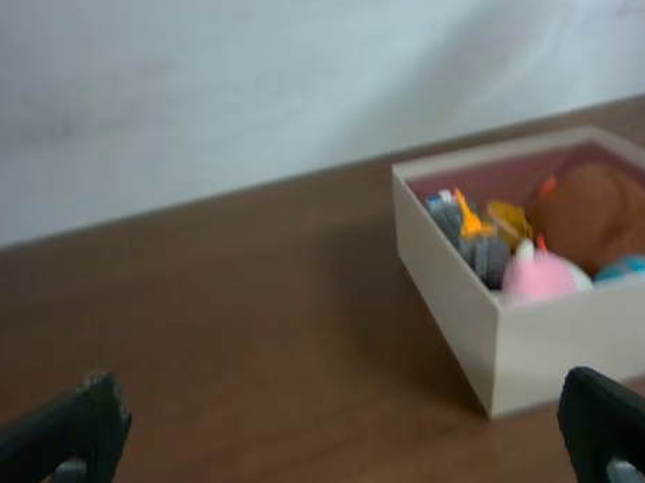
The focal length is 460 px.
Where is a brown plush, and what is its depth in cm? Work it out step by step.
Position in the image: (600, 219)
Edge pixels: (558, 180), (631, 253)
Size in the image = √((631 − 558)² + (253 − 180)²) = 103 px
Actual size ≈ 7.7 cm
Depth = focal length × actual size ÷ size in the image = 460 × 7.7 ÷ 103 = 34.4 cm
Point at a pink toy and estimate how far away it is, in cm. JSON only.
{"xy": [544, 275], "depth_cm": 31.1}
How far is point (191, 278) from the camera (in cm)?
45.9
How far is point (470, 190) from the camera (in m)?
0.414
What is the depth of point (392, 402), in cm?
30.4
